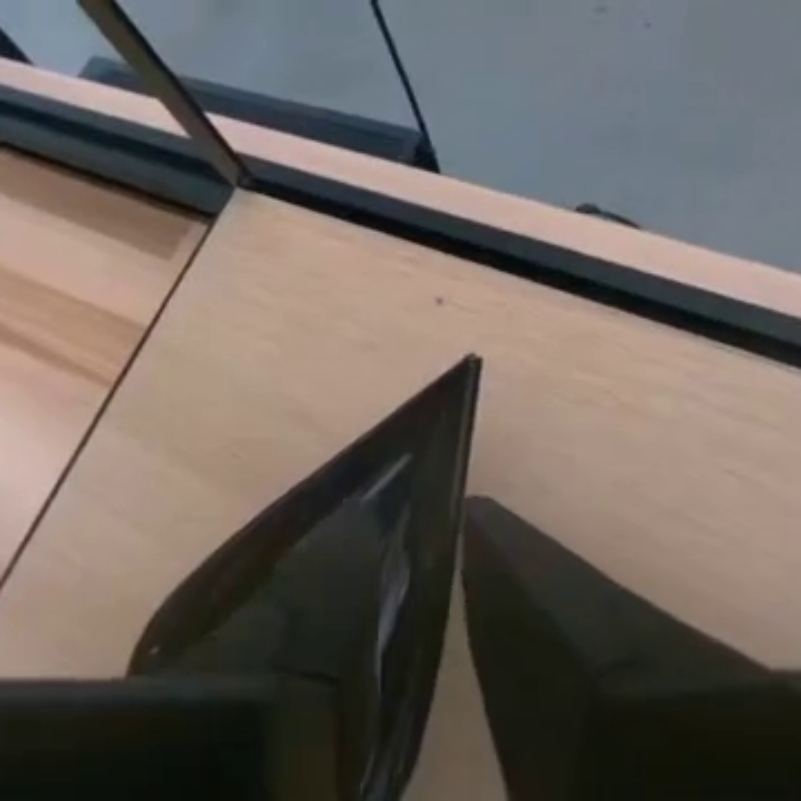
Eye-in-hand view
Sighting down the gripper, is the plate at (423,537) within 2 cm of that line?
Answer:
yes
